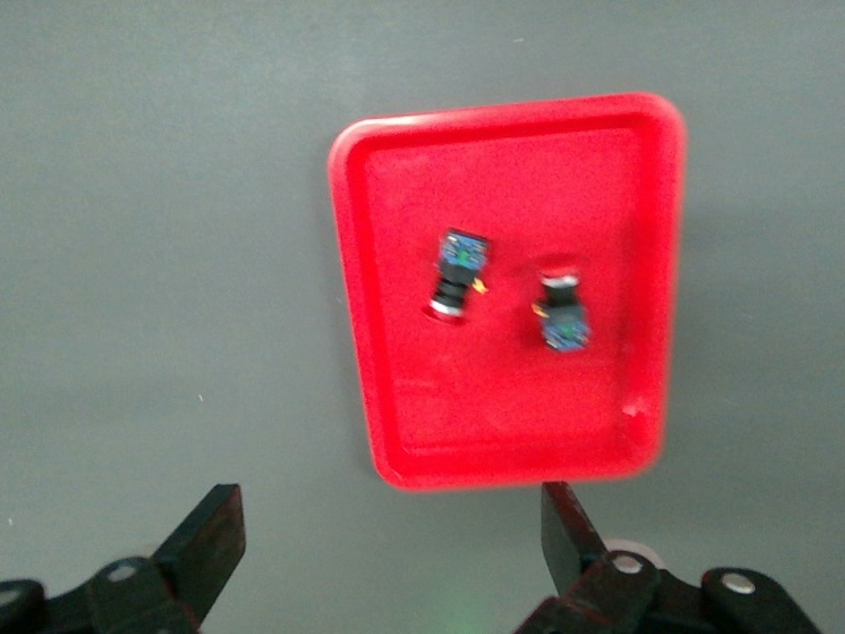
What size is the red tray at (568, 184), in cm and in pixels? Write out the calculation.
Actual size ≈ 33.5 cm
Opposite edges: (502, 105), (536, 481)
Size in pixels = √((536 − 502)² + (481 − 105)²) = 378 px
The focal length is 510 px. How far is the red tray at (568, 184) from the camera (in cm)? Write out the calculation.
Distance = focal length × actual size ÷ size in pixels = 510 × 33.5 ÷ 378 = 45.2 cm
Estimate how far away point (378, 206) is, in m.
0.42
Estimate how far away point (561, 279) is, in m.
0.42
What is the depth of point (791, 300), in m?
0.44
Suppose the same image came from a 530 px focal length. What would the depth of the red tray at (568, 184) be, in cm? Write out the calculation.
Distance = focal length × actual size ÷ size in pixels = 530 × 33.5 ÷ 378 = 47.0 cm
